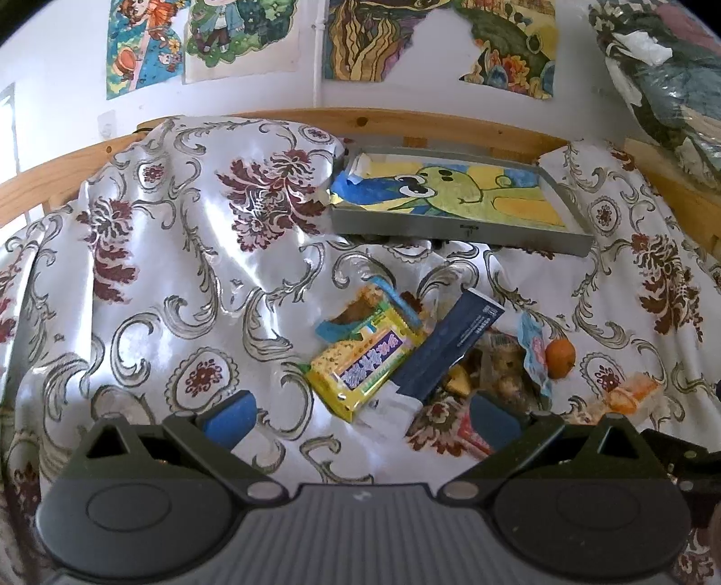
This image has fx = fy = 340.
Which one is less deep in the scene, the point at (336, 151) or the point at (106, 213)?
Options: the point at (336, 151) | the point at (106, 213)
the point at (106, 213)
Which one is less deep in the scene, the point at (423, 371) or the point at (343, 103)?
Options: the point at (423, 371) | the point at (343, 103)
the point at (423, 371)
Which one is less deep in the scene, the point at (453, 128) or the point at (613, 212)?
Options: the point at (613, 212) | the point at (453, 128)
the point at (613, 212)
What's the straight distance from the point at (613, 212) over to the point at (453, 128)?
Options: 65.2 centimeters | 123.3 centimeters | 34.5 centimeters
34.5 centimeters
Determine the distance from the point at (171, 114) to the point at (106, 213).
Options: 94.9 centimeters | 46.0 centimeters
46.0 centimeters
Distance of the point at (171, 114) from the lens?
Options: 105.3 centimeters | 195.8 centimeters | 56.6 centimeters
56.6 centimeters
